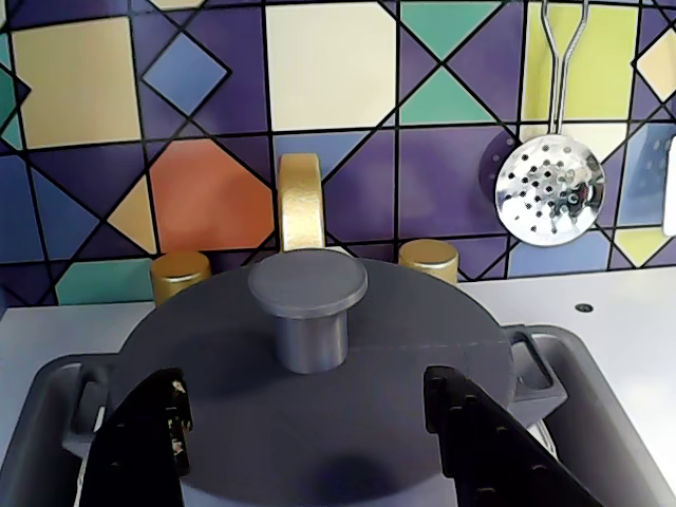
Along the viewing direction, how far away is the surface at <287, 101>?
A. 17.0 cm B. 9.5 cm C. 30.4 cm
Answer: C
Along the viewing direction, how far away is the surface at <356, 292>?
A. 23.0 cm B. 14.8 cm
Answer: B
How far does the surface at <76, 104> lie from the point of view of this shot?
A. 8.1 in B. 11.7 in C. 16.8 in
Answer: B
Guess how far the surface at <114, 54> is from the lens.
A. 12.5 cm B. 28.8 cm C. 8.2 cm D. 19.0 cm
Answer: B
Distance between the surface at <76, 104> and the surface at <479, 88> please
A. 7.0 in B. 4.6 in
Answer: A
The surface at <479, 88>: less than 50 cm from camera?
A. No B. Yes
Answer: B
